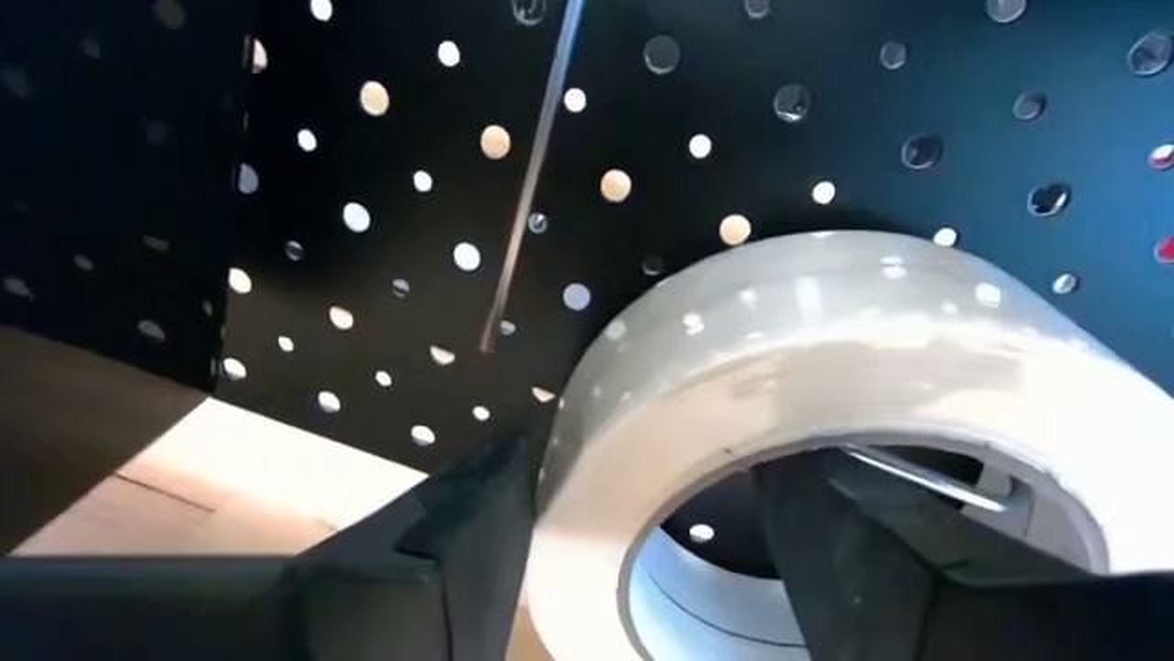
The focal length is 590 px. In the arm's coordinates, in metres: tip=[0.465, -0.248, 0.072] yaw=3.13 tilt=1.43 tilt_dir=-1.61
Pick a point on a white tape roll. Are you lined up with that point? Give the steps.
White tape roll: at (826, 336)
Where the gripper would land, going straight down: (646, 433)
Gap right in the picture ≈ 0.014 m
Gap up in the picture ≈ -0.017 m (as if seen from straight overhead; perspective puts the point's pixel above the landing spot)
Picture right, in the arm's axes = (cos(yaw), sin(yaw)) = (cos(3.13), sin(3.13)) = (-1.000, 0.012)
Picture up, in the arm's axes = (-sin(yaw), cos(yaw)) = (-0.012, -1.000)
Move = gap right × picture right + gap up × picture up = 0.014 × (-1.000, 0.012) + (-0.017) × (-0.012, -1.000) = (-0.014, 0.017) m
Goal = tip + move = (0.465, -0.248) + (-0.014, 0.017) = (0.451, -0.231) m
Length of the move = √((-0.014)² + 0.017²) = 0.022 m
Lined up (within 0.02 m)? 0.022 ≥ 0.02, so no
